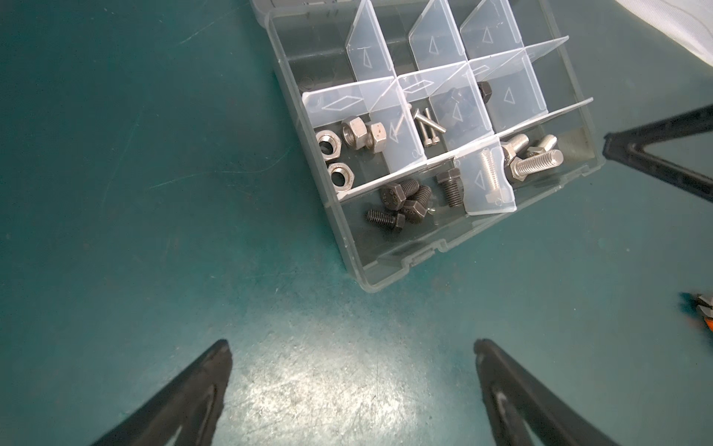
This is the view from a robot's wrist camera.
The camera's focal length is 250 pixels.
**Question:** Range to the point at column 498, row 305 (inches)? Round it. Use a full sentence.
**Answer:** The range from the camera to the point at column 498, row 305 is 10 in.

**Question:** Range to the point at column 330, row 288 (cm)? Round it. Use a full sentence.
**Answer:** From where the picture was taken, the point at column 330, row 288 is about 21 cm away.

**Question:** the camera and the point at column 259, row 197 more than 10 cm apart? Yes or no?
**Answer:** Yes.

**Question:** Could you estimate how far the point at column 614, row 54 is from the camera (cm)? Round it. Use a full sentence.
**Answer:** The point at column 614, row 54 sits 37 cm from the camera.

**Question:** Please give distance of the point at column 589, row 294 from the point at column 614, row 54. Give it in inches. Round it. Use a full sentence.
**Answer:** The direct distance between the point at column 589, row 294 and the point at column 614, row 54 works out to 13 in.

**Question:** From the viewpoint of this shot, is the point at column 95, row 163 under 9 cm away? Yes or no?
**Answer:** No.

